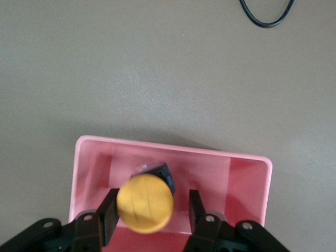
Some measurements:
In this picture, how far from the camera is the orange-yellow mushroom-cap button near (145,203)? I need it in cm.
13.2
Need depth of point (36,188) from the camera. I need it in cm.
21.8
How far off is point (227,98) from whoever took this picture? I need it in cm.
21.8
